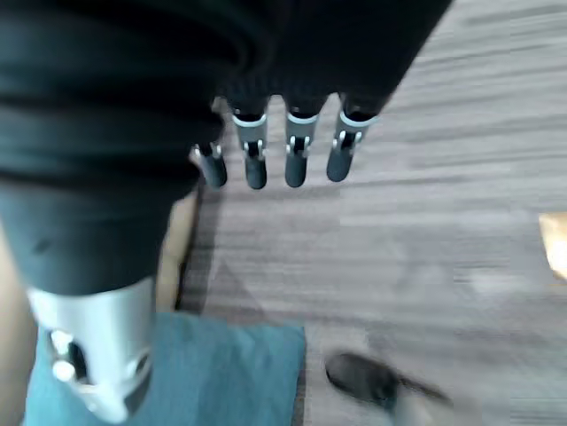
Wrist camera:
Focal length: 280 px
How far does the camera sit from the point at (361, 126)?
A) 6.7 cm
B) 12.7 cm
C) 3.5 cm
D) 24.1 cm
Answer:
B
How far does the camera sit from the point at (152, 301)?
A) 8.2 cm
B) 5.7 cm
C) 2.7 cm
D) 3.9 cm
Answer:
A
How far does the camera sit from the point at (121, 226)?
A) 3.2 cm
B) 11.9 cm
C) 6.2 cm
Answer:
C
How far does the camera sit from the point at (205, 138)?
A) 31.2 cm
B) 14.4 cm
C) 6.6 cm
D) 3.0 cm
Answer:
C
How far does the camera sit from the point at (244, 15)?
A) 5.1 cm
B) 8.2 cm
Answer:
A
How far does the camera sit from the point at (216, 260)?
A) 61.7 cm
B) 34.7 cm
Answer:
A
